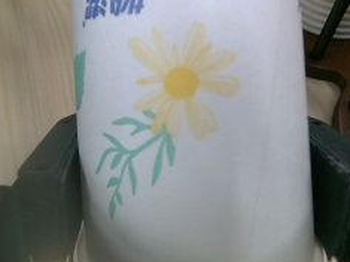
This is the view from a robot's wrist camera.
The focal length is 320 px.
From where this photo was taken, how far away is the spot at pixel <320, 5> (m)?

0.179m

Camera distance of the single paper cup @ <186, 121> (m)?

0.052m

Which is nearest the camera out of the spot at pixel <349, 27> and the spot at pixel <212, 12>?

The spot at pixel <212, 12>

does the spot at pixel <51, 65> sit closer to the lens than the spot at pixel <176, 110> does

No

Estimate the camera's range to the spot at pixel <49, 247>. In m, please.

0.063m

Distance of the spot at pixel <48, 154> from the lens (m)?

0.067m

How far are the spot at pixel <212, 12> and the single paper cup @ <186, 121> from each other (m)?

0.018m

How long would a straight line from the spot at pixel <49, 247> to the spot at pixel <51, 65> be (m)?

0.183m

